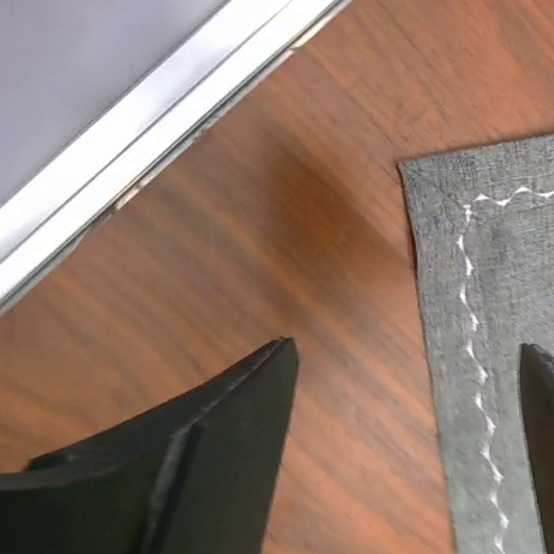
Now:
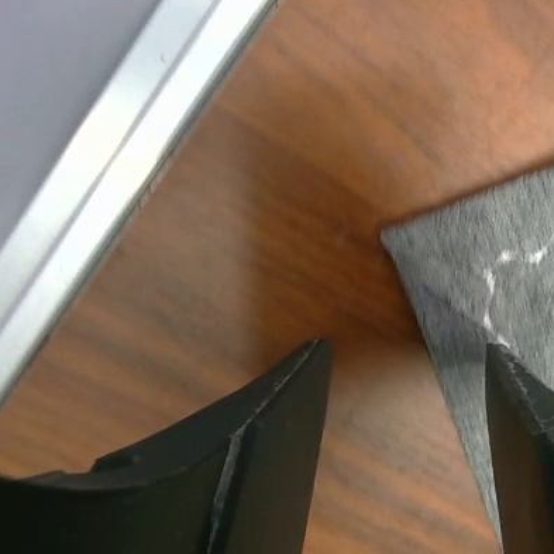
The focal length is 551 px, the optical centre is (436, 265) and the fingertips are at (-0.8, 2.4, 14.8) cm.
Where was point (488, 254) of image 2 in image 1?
[470, 193]
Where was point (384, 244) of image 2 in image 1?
[400, 168]
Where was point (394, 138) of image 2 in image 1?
[420, 97]
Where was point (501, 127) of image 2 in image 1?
[493, 106]
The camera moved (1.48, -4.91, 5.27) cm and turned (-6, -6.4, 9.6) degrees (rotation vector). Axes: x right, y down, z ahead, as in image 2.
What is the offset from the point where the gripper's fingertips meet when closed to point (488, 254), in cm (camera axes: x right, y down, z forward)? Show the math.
In image 1: (470, 193)
Lens distortion: small
Corrected for the turn = (470, 193) rotated by (6, 6.4, -9.6) degrees = (516, 122)
Disparity in y = 122 - 254 = -132 px
Pixels from centre = 122 - 265 = -143 px
Depth = (focal length × move down - pixels from centre × move ahead) / disparity = (551 × (-4.91) - (-143) × 5.27) / (-132) = (-2705.41 - (-753.61)) / (-132) = -1951.8 / (-132) = 14.8 cm
Right of the camera = (x - centre x) × depth / focal length = (488 - 436) × 14.8 / 551 = 1.4 cm
Down from the camera = (y - centre y) × depth / focal length = (254 - 265) × 14.8 / 551 = -0.3 cm
Offset = (right, down, depth) - fingertips = (1.4, -0.3, 14.8) - (-0.8, 2.4, 14.8) = (2.2, -2.7, 0.0) cm
If I closed now, would that point be between the fingertips? no
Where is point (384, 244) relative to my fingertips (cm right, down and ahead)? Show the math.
In image 1: (400, 168)
Lens distortion: small
Corrected for the turn = (400, 168) rotated by (6, 6.4, -9.6) degrees = (440, 110)
Disparity in y = 110 - 244 = -134 px
Pixels from centre = 110 - 265 = -155 px
Depth = (focal length × move down - pixels from centre × move ahead) / disparity = (551 × (-4.91) - (-155) × 5.27) / (-134) = (-2705.41 - (-816.85)) / (-134) = -1888.56 / (-134) = 14.1 cm
Right of the camera = (x - centre x) × depth / focal length = (384 - 436) × 14.1 / 551 = -1.3 cm
Down from the camera = (y - centre y) × depth / focal length = (244 - 265) × 14.1 / 551 = -0.5 cm
Offset = (right, down, depth) - fingertips = (-1.3, -0.5, 14.1) - (-0.8, 2.4, 14.8) = (-0.5, -2.9, -0.7) cm
If I closed now, would that point be between the fingertips? no
